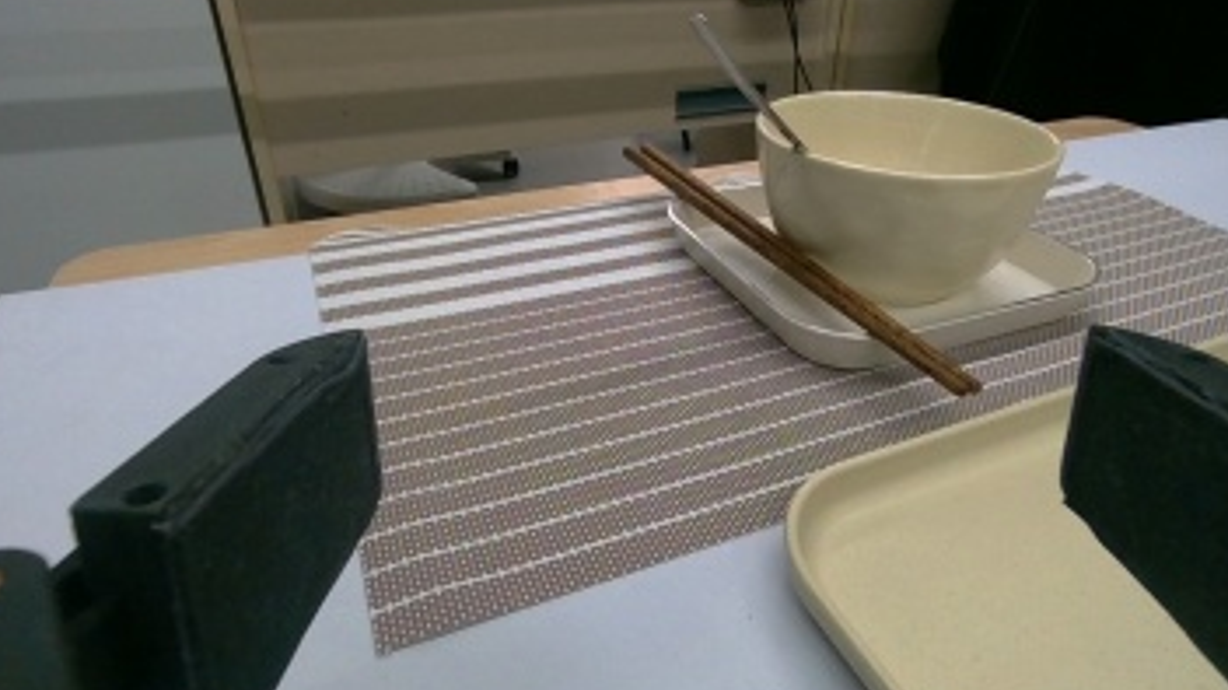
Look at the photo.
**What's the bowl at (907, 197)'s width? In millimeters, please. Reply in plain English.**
For the bowl at (907, 197), the width is 100 mm.

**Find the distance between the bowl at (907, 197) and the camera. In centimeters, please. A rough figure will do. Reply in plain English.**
Seen from the camera, the bowl at (907, 197) lies at a depth of 27 cm.

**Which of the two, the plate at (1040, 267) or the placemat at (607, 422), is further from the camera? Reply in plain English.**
Of the pair the plate at (1040, 267) and the placemat at (607, 422), the one farther out is the plate.

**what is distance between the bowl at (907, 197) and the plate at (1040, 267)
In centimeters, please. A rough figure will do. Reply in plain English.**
Taking depth into account, the bowl at (907, 197) and the plate at (1040, 267) are 11 cm apart.

